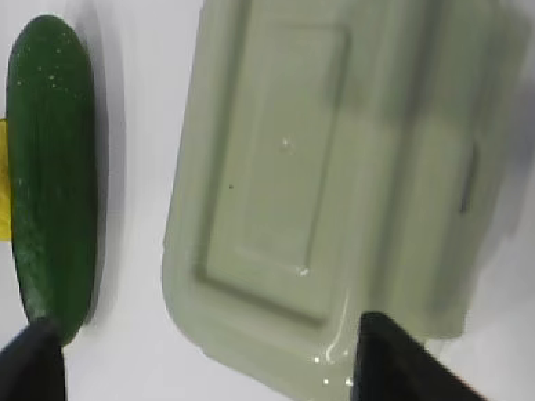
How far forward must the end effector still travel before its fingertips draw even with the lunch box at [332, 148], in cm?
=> Approx. 7.6 cm
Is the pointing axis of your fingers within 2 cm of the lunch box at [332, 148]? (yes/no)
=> No
